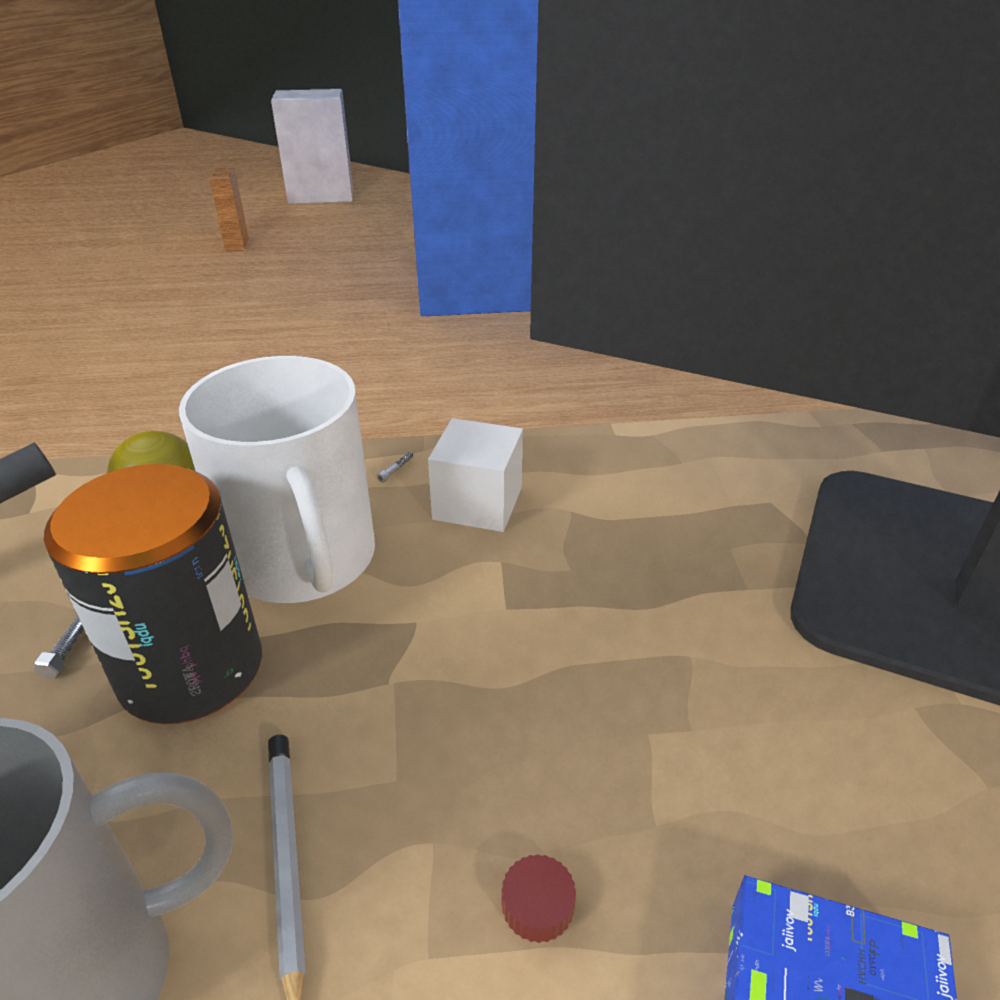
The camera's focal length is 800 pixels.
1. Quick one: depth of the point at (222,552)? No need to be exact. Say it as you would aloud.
Thirty-six centimetres
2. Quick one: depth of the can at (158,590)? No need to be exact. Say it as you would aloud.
Thirty-four centimetres
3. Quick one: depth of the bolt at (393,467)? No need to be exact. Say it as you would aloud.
Fifty-five centimetres
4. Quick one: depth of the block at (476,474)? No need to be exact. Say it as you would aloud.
Forty-nine centimetres
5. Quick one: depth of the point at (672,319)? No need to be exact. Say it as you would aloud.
Forty-four centimetres
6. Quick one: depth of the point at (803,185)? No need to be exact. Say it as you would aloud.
Thirty-eight centimetres
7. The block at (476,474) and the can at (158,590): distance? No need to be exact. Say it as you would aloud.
Twenty centimetres
